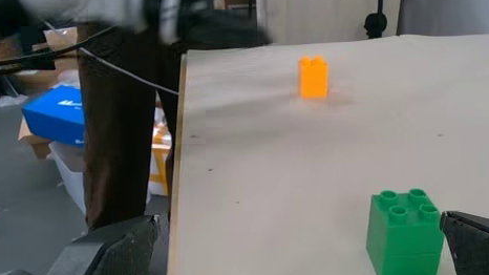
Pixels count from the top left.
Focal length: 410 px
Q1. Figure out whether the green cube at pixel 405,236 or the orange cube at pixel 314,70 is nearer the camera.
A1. The green cube

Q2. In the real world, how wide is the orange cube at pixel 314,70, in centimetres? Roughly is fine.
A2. 3 cm

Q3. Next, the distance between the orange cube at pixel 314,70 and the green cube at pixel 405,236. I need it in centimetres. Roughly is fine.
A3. 32 cm

